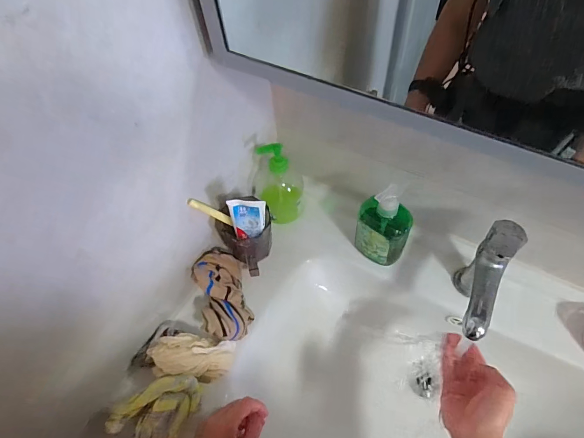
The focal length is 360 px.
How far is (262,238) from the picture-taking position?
22.21 inches

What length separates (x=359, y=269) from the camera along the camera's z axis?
657 mm

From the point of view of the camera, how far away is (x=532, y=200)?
0.493 meters

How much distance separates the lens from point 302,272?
64.4 cm

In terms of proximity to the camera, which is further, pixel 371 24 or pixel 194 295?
pixel 371 24

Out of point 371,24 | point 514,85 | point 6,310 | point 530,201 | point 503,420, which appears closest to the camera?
point 6,310

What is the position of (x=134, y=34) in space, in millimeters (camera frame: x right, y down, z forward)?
(-139, -166, 336)

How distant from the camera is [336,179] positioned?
0.660 m

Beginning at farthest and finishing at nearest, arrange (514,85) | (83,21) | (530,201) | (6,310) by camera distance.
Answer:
(514,85)
(530,201)
(6,310)
(83,21)

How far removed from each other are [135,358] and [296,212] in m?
0.333

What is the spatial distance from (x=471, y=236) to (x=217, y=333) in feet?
1.418

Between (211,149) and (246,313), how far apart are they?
246 mm

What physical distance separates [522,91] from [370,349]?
51.2 centimetres

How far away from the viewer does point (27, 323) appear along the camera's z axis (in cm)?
35.4

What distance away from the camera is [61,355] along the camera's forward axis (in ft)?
1.342

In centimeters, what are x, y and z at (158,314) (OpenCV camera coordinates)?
(-19.0, 13.9, 53.9)

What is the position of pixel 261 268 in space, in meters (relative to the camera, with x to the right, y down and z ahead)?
(-0.049, 0.085, 0.617)

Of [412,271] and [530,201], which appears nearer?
[530,201]

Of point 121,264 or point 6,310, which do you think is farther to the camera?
point 121,264

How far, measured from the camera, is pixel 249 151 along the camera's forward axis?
587mm

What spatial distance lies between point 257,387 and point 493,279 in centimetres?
39.6

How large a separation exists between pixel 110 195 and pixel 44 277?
0.308ft

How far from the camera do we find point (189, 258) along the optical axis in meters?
0.550
